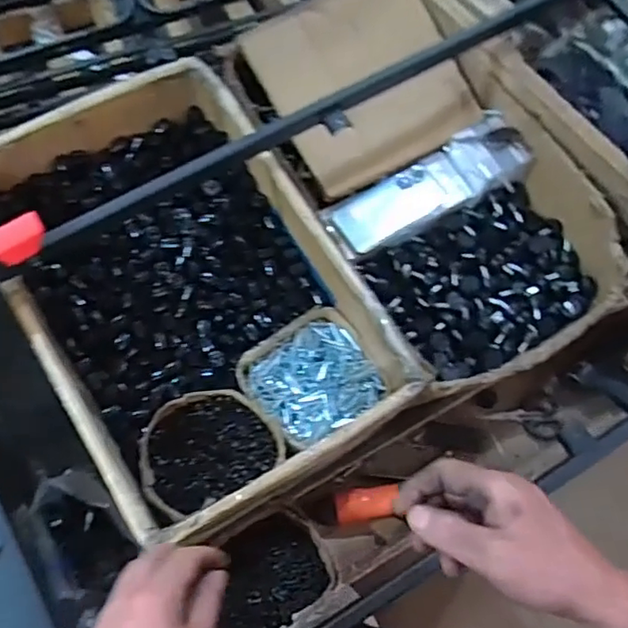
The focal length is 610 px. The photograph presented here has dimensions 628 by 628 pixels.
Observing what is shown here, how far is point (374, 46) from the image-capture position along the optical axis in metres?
0.930

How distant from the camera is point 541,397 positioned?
934 mm

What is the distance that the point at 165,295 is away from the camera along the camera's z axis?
0.789m

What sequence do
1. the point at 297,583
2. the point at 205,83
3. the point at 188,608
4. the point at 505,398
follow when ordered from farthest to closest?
1. the point at 505,398
2. the point at 205,83
3. the point at 297,583
4. the point at 188,608

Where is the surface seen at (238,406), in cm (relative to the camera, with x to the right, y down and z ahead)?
(-9.3, 11.4, 73.2)

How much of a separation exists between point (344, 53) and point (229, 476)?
2.123 ft

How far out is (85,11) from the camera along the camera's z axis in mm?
1793

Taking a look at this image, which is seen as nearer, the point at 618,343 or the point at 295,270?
the point at 295,270

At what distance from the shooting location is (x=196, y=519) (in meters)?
0.583

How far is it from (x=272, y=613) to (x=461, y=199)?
0.593m

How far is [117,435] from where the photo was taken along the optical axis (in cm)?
70.0

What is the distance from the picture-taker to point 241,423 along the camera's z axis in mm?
727

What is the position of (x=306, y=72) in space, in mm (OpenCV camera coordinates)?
(-14, -371, 962)

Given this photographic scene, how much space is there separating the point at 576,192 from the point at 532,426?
1.056ft

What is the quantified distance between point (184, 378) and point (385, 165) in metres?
0.404

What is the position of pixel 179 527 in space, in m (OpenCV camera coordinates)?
(-0.132, 0.209, 0.576)

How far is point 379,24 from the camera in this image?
919 mm

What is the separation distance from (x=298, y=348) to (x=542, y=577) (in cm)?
43.9

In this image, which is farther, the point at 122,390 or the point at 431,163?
the point at 431,163

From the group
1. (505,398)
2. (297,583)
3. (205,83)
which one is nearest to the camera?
(297,583)

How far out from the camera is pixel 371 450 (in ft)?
2.741

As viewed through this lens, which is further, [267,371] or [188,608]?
[267,371]

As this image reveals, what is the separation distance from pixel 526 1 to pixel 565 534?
720 mm
